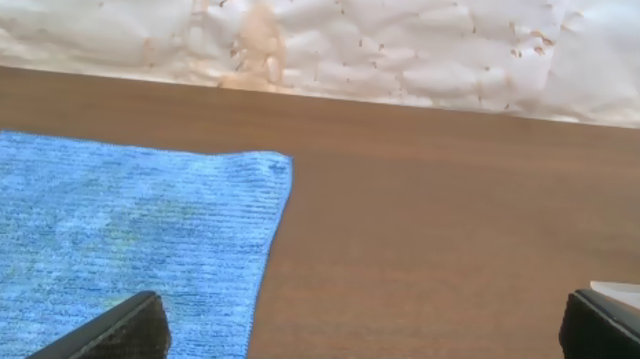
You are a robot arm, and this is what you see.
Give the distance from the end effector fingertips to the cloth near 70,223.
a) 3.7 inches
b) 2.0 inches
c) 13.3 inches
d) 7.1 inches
c

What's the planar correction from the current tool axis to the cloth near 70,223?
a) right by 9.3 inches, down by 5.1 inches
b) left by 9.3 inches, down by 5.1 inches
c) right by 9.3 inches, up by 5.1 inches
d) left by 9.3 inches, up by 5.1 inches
b

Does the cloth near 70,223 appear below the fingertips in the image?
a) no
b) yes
a

